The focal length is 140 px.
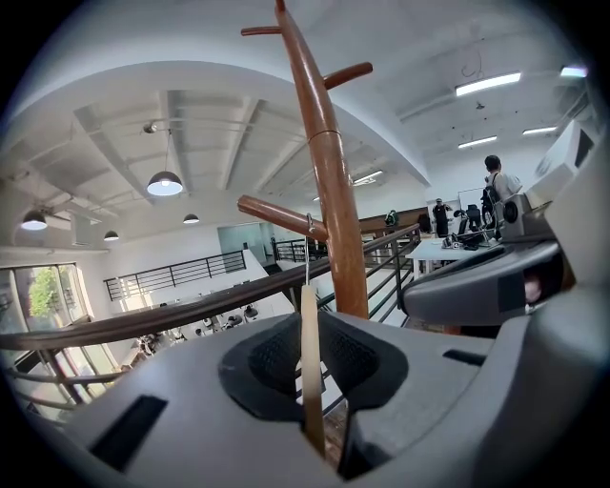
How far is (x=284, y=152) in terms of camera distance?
3.911 metres

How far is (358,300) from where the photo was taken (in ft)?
0.407

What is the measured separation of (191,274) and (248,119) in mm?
5313

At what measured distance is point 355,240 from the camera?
4.72 inches

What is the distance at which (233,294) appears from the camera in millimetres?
522

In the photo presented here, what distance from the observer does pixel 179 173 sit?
3.099m

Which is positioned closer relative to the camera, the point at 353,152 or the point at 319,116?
the point at 319,116

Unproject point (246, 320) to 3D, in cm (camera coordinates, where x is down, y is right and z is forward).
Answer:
(302.6, -229.8, 487.1)

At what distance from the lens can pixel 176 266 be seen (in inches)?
160.51

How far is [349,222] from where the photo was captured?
0.387 ft

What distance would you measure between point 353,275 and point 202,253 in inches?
238.19

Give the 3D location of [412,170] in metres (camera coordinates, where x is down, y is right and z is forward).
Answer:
(-1.512, 2.220, 2.422)

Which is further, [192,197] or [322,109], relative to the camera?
[192,197]

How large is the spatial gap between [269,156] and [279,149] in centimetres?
49.8

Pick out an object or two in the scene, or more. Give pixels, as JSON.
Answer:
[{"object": "clothes hanger", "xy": [310, 373]}]

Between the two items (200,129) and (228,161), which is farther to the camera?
(228,161)

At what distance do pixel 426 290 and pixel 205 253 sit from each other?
20.042 feet

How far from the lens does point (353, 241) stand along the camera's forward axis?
4.70 inches
